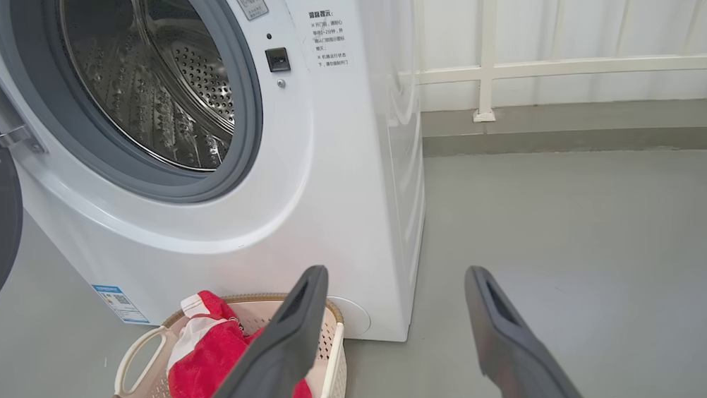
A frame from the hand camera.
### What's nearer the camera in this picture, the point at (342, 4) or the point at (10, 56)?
The point at (342, 4).

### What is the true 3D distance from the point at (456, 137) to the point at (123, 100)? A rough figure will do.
35 in.

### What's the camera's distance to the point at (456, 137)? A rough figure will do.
44 in.

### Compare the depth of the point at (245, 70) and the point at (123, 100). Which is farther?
The point at (123, 100).

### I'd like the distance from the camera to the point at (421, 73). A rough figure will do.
47 in.

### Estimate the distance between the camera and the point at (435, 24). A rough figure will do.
45 in.

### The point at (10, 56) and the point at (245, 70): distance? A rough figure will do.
12 in.

